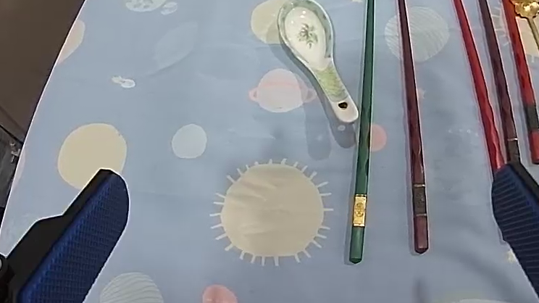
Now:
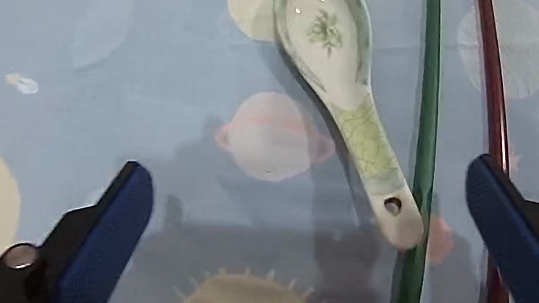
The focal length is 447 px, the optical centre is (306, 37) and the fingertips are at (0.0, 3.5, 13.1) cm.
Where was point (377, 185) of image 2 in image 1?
[335, 99]
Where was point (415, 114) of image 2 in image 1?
[360, 72]
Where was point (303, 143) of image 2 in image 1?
[298, 92]
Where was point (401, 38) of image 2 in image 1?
[352, 35]
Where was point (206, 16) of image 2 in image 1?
[238, 33]
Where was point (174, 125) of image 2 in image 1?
[223, 91]
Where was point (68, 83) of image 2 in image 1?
[154, 78]
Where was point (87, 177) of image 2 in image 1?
[171, 126]
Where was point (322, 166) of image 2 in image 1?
[309, 103]
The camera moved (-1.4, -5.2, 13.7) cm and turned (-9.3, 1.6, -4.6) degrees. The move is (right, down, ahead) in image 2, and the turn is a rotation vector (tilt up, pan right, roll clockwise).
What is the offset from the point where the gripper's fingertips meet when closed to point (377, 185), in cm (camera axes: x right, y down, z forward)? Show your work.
In image 1: (335, 99)
Lens distortion: small
Without the rotation = (335, 99) rotated by (9.3, -1.6, 4.6) degrees = (320, 28)
Shift in y = 28 - 185 = -157 px
Pixels from centre = 28 - 37 = -9 px
Depth = (focal length * move down - pixels from centre * move ahead) / shift = (447 * (-5.2) - (-9) * 13.7) / (-157) = (-2324.4 - (-123.3)) / (-157) = -2201.1 / (-157) = 14.0 cm
Right of the camera: about 2.4 cm
Down from the camera: about 4.8 cm
Offset = (right, down, depth) - fingertips = (2.4, 4.8, 14.0) - (0.0, 3.5, 13.1) = (2.4, 1.3, 0.9) cm
Between the fingers? maybe
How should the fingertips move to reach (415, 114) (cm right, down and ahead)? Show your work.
In image 1: (360, 72)
Lens distortion: small
Without the rotation = (360, 72) rotated by (9.3, -1.6, 4.6) degrees = (347, 3)
Shift in y = 3 - 114 = -111 px
Pixels from centre = 3 - 37 = -34 px
Depth = (focal length * move down - pixels from centre * move ahead) / shift = (447 * (-5.2) - (-34) * 13.7) / (-111) = (-2324.4 - (-465.8)) / (-111) = -1858.6 / (-111) = 16.7 cm
Right of the camera = (x - centre x) * depth / focal length = (415 - 306) * 16.7 / 447 = 4.1 cm
Down from the camera = (y - centre y) * depth / focal length = (114 - 37) * 16.7 / 447 = 2.9 cm
Offset = (right, down, depth) - fingertips = (4.1, 2.9, 16.7) - (0.0, 3.5, 13.1) = (4.1, -0.6, 3.6) cm
Between the fingers? no
